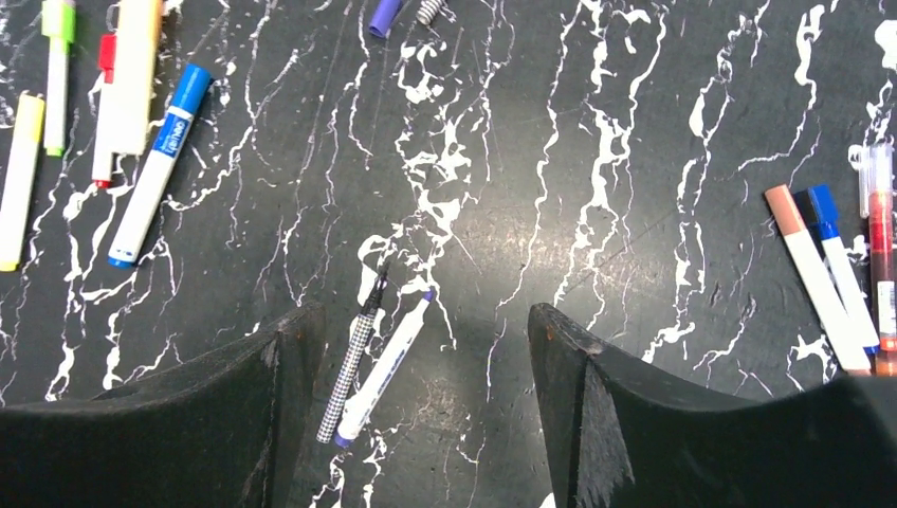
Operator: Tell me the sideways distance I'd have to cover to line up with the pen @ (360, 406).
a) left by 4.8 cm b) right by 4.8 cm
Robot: a) left by 4.8 cm
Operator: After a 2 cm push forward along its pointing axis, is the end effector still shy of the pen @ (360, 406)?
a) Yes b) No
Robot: a) Yes
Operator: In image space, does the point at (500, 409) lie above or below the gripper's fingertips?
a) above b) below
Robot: b) below
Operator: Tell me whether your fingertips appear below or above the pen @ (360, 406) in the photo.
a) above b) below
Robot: a) above
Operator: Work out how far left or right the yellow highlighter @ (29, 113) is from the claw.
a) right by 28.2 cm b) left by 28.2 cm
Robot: b) left by 28.2 cm
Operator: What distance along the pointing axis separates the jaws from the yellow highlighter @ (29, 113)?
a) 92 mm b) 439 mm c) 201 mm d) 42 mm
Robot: c) 201 mm
